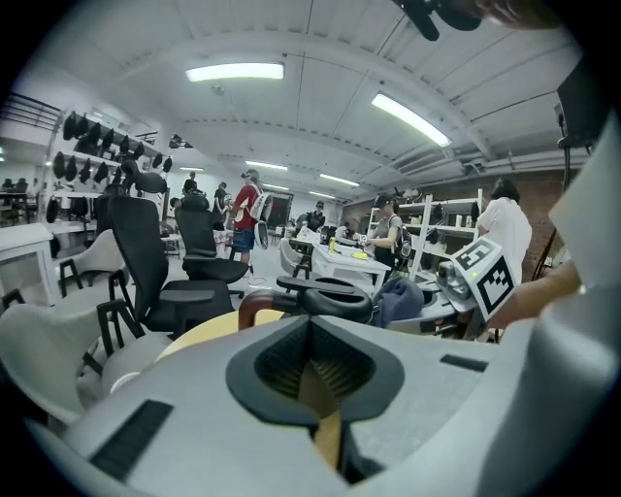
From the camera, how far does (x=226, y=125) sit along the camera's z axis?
2474 millimetres

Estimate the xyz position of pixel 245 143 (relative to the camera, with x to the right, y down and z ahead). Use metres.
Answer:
(-1.782, -2.866, 3.440)

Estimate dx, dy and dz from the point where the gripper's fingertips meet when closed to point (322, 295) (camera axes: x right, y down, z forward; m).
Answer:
(0.007, 0.001, 0.043)

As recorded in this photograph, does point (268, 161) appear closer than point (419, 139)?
No

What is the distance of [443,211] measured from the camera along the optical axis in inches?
81.04

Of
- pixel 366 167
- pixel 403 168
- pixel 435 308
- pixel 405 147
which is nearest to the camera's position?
pixel 435 308

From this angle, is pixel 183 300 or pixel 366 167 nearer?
pixel 183 300

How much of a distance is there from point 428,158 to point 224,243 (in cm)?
402.2

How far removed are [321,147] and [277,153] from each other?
1560mm

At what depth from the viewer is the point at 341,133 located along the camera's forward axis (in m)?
2.518

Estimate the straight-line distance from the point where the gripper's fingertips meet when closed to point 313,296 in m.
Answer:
0.042

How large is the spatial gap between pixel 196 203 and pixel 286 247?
3.590 ft

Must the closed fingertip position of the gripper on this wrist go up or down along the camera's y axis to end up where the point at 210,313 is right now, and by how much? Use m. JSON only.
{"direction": "down", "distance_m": 0.342}

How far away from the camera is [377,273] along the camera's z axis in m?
1.228

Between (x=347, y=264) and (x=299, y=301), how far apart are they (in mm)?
1056

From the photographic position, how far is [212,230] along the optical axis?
1540mm

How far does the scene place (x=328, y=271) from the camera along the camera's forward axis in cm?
117.1

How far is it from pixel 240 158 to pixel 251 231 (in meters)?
4.021

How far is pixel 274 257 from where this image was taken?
3905 millimetres

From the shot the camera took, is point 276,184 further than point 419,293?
Yes

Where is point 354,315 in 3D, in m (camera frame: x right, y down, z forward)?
(0.049, 0.075, 0.143)

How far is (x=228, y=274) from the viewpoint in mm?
1222

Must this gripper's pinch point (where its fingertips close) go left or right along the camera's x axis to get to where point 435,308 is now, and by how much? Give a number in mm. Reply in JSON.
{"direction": "right", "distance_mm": 162}

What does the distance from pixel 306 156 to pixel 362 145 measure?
1.792 meters

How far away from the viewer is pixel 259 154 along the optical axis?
165.58 inches

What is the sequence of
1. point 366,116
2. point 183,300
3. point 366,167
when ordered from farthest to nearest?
point 366,167 > point 366,116 > point 183,300

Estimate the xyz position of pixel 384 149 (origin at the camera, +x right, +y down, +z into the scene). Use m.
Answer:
(1.647, -2.095, 2.647)
